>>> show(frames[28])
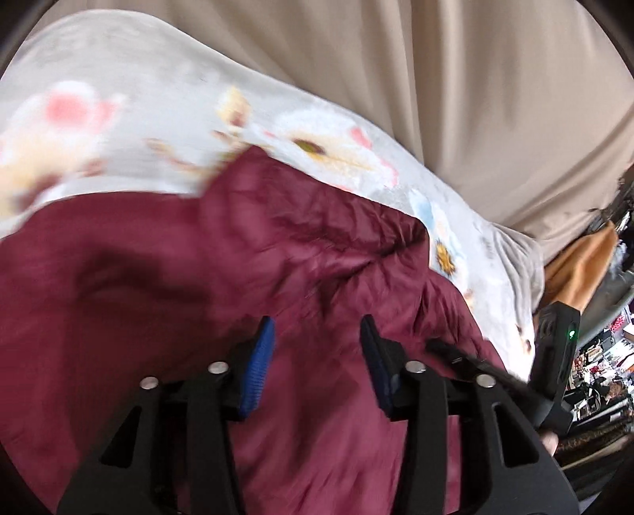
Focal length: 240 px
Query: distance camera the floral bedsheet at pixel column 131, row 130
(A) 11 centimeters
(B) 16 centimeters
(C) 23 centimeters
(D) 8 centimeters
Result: B
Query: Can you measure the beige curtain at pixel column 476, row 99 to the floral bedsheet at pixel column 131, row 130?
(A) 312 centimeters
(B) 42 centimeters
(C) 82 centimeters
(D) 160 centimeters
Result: B
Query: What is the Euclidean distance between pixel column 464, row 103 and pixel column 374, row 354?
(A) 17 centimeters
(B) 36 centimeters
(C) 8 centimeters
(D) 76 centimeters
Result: B
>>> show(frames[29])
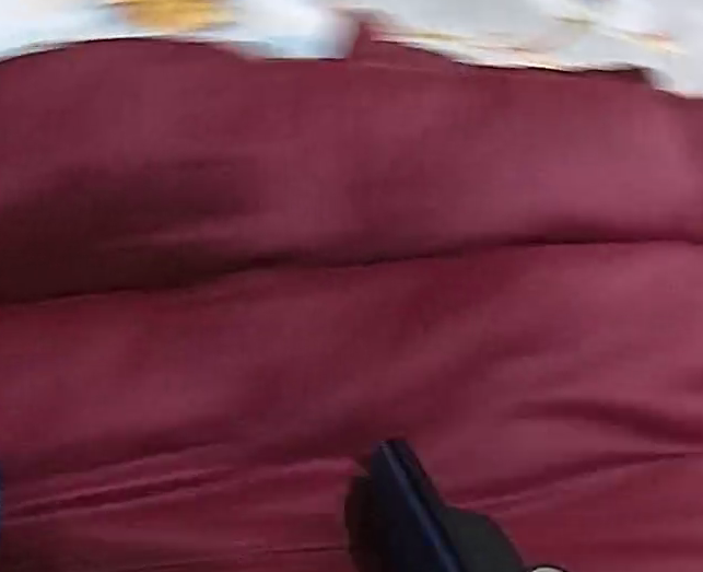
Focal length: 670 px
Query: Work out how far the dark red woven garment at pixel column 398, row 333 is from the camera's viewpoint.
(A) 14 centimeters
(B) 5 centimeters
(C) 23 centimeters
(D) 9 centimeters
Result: A
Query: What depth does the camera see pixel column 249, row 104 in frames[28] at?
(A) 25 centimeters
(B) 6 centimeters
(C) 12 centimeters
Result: A
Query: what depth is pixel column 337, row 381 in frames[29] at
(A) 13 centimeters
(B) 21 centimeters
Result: A
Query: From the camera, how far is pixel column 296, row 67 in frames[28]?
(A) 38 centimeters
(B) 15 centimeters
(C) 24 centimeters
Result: C
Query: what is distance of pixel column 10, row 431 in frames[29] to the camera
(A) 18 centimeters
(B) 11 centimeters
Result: B
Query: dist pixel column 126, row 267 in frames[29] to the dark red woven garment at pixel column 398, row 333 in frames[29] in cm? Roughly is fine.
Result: 6 centimeters
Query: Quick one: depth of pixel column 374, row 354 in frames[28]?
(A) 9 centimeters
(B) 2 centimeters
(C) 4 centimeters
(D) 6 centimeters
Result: A
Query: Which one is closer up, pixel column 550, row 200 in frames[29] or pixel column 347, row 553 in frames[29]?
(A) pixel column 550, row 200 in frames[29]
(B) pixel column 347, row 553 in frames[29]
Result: B
